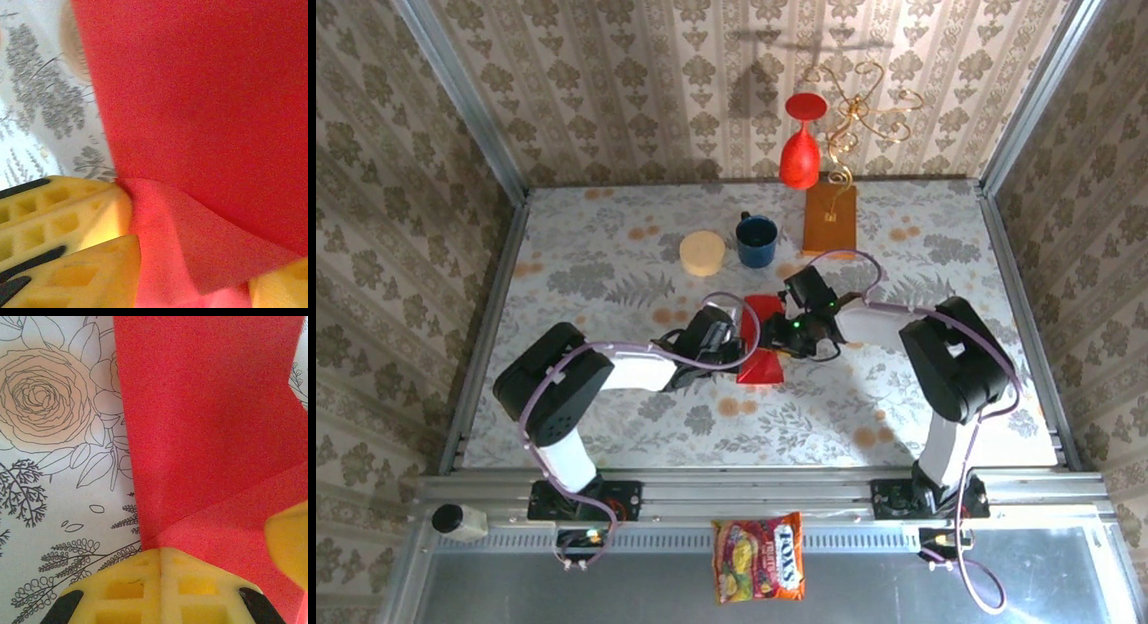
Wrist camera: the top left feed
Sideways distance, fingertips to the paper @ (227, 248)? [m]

0.012 metres right, approximately.

